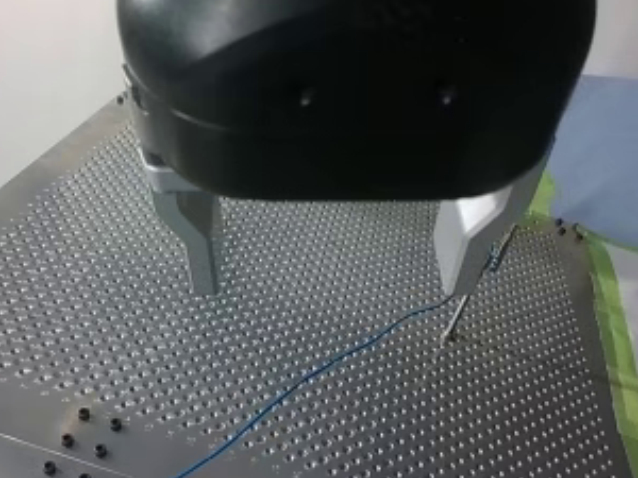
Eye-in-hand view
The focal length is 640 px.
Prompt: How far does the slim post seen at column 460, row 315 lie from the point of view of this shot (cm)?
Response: 77.9

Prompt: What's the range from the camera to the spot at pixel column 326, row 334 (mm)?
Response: 734

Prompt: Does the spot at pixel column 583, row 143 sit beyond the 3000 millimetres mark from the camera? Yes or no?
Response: no

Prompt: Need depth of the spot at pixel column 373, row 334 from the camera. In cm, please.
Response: 75.5

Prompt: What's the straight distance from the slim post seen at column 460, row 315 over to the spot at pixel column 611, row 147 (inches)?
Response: 30.2

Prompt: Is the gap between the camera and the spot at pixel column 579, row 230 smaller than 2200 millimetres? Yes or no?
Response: yes

